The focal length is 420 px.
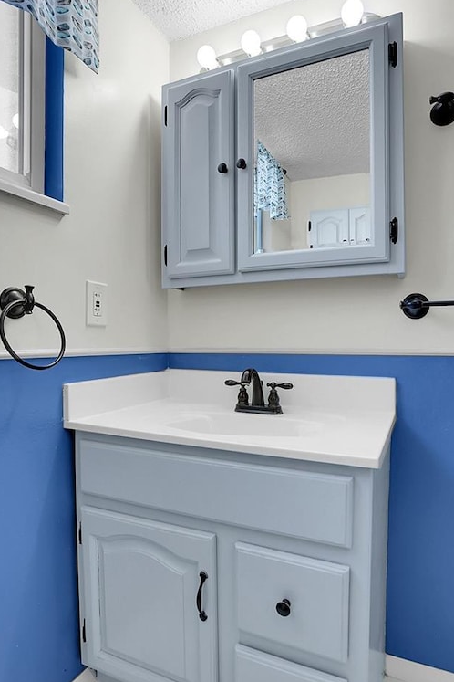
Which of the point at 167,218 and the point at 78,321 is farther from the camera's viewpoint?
the point at 167,218

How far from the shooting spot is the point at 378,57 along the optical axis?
119cm

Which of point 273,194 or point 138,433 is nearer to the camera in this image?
point 138,433

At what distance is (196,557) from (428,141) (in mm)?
1343

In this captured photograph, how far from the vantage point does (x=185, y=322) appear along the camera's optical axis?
165cm

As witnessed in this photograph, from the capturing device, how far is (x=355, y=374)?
1.35 m

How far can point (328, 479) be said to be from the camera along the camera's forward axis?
2.90 ft

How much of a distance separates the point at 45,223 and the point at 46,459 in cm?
64

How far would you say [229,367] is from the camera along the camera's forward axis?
1.56 m

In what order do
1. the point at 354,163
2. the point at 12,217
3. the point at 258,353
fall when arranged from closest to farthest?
the point at 12,217
the point at 354,163
the point at 258,353

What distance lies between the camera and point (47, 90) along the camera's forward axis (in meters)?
1.20

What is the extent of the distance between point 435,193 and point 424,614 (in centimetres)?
128

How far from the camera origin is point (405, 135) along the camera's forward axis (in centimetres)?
128

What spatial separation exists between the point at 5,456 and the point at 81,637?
0.62 meters

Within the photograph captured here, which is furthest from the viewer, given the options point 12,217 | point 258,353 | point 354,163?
point 258,353

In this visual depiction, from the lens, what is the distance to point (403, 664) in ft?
4.29

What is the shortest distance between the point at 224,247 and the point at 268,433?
0.62 m

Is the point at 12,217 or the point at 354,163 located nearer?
the point at 12,217

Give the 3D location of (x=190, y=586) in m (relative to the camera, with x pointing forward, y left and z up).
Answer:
(1.06, 0.09, -0.61)

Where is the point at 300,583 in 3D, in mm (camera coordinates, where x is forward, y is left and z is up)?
(914, -159, -523)

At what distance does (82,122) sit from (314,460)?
116cm

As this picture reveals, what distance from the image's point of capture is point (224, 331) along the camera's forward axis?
1.57 meters

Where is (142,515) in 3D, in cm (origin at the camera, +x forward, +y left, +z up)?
(112, 22, -46)
